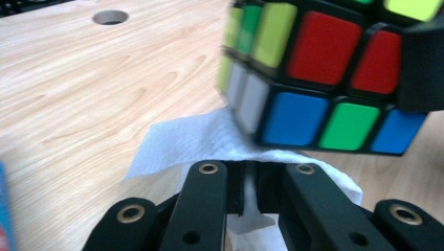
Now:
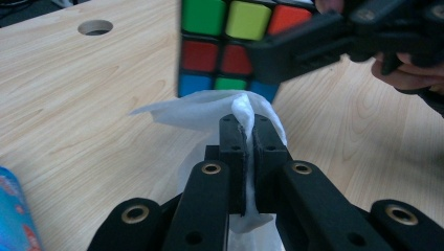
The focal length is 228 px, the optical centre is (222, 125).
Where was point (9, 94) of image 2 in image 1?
[14, 78]
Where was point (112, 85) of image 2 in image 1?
[120, 74]
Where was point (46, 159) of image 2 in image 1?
[39, 147]
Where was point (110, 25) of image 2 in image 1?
[125, 15]
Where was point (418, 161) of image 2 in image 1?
out of view
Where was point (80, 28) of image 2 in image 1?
[95, 18]
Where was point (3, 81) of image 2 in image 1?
[10, 64]
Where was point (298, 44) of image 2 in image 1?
moved
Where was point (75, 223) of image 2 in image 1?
[60, 222]
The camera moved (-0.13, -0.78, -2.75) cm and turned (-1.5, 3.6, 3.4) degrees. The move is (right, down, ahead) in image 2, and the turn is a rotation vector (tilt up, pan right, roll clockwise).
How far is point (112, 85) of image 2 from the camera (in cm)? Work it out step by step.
Same point in image 1: (120, 74)
Lens distortion: small
Corrected for the turn = (120, 74) rotated by (1.5, -3.6, -3.4) degrees = (98, 73)
Disparity in x = 98 - 112 = -14 px
Pixels from centre = 98 - 222 = -124 px
Depth = (focal length * move right - pixels from centre * move ahead) / disparity = (228 * (-0.13) - (-124) * (-2.75)) / (-14) = (-29.64 - 341) / (-14) = -370.64 / (-14) = 26.5 cm
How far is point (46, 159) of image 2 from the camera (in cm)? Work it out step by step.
Same point in image 1: (39, 147)
Lens distortion: small
Corrected for the turn = (39, 147) rotated by (1.5, -3.6, -3.4) degrees = (16, 154)
Disparity in x = 16 - 46 = -30 px
Pixels from centre = 16 - 222 = -206 px
Depth = (focal length * move right - pixels from centre * move ahead) / disparity = (228 * (-0.13) - (-206) * (-2.75)) / (-30) = (-29.64 - 566.5) / (-30) = -596.14 / (-30) = 19.9 cm
